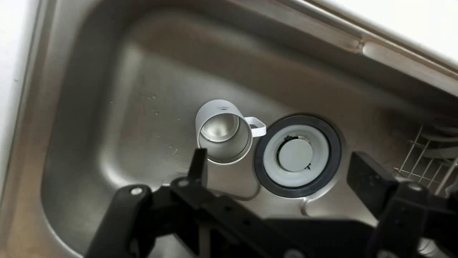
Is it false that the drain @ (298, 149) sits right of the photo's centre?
No.
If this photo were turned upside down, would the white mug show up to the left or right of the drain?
Right.
